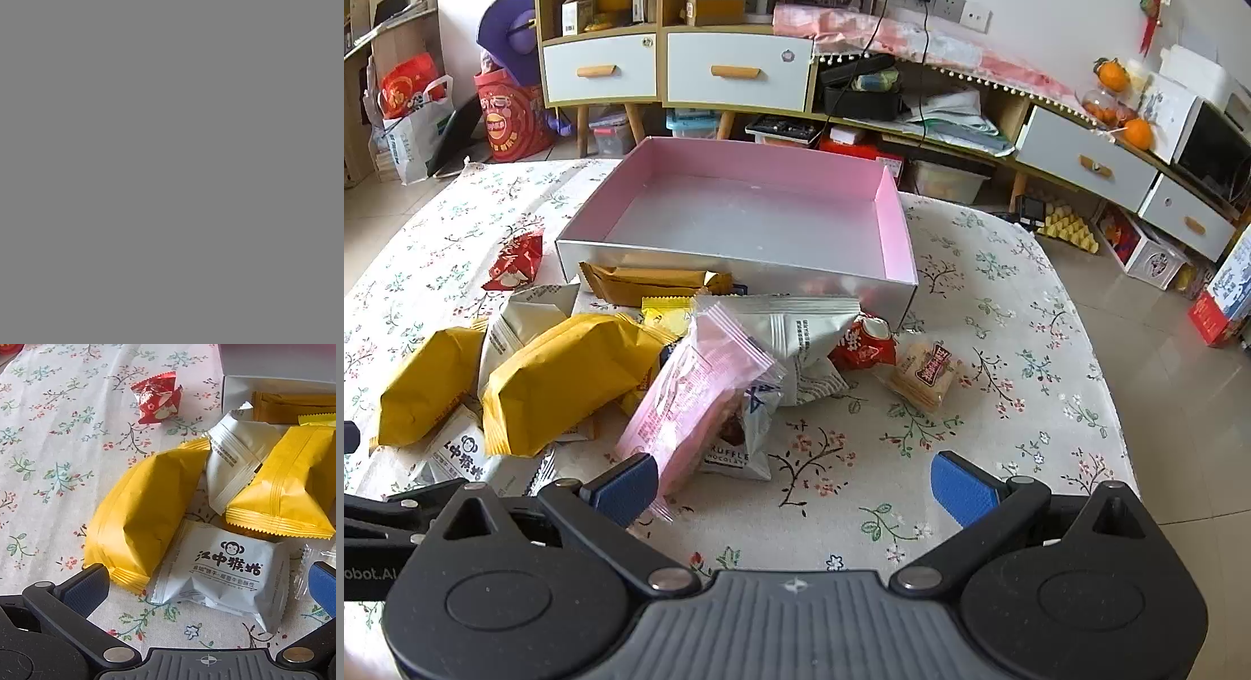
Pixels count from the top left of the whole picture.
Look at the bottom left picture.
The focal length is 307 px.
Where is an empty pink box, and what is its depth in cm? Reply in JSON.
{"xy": [299, 344], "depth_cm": 39.1}
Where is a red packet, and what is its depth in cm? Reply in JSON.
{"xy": [158, 397], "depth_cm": 27.1}
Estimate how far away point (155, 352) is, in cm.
37.8
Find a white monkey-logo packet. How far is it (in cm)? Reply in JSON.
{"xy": [229, 569], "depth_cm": 18.6}
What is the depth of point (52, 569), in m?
0.203
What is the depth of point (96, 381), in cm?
34.0
